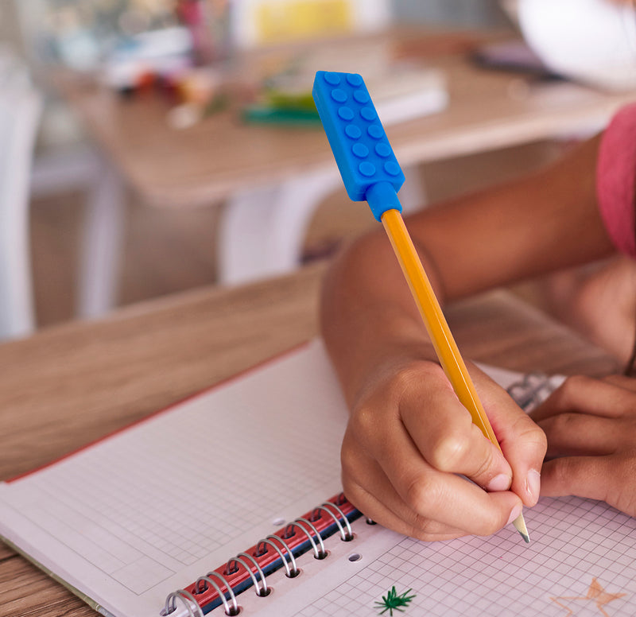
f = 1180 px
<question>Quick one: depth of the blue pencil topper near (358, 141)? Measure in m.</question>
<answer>0.409 meters or so.</answer>
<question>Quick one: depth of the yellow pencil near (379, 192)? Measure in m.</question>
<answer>0.412 meters or so.</answer>
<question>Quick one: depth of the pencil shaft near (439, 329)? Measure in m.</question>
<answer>0.416 meters or so.</answer>
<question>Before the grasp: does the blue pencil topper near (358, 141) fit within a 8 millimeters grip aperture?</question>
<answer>No</answer>
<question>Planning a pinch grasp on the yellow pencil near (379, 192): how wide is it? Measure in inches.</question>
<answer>Probably around 0.3 inches.</answer>
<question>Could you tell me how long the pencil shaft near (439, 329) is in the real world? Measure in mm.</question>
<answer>My estimate is 125 millimeters.</answer>
